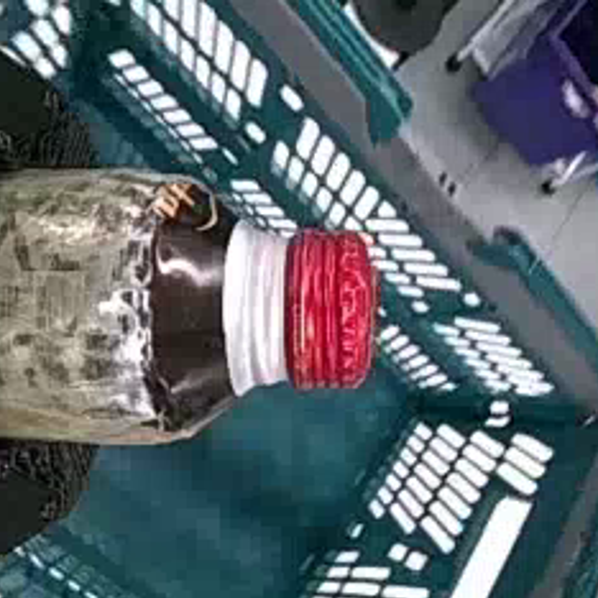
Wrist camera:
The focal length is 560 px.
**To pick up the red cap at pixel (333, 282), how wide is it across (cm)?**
2.3 cm

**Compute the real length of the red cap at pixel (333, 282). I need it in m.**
0.038 m

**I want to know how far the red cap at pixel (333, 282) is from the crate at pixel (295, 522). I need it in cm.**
41.6 cm

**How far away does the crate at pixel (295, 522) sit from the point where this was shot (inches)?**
19.6 in

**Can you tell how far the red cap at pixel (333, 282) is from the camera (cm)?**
13.3 cm

